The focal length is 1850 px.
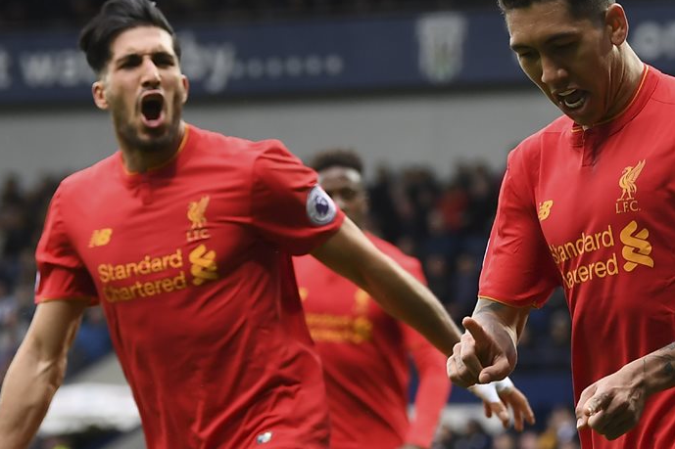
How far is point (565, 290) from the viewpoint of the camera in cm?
486

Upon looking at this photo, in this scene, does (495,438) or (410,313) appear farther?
(495,438)

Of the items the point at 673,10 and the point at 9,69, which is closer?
the point at 673,10

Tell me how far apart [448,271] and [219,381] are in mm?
19082

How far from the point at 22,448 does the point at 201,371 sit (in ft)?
2.17

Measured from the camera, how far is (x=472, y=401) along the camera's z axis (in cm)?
2207

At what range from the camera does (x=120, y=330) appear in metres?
5.95

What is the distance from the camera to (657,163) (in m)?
4.62

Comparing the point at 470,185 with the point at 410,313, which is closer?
the point at 410,313

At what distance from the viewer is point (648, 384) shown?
13.9 ft

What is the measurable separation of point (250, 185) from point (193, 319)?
1.54 ft

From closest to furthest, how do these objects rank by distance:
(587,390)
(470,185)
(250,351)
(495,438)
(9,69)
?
(587,390)
(250,351)
(495,438)
(470,185)
(9,69)

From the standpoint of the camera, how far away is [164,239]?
232 inches

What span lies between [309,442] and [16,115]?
89.9ft

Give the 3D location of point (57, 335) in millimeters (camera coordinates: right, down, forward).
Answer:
(-917, 362, 6078)

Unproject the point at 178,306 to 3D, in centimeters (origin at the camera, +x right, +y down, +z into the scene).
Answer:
(-50, 26, 583)

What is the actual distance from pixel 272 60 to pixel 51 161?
467cm

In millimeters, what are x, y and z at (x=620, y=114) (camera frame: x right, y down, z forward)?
(737, -286, 4782)

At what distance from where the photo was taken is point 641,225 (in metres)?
4.62

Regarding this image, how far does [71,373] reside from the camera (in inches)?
1048

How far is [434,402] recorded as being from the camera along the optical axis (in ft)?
26.7

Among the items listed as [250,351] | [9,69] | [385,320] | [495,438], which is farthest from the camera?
[9,69]

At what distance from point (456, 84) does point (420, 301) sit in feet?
76.3
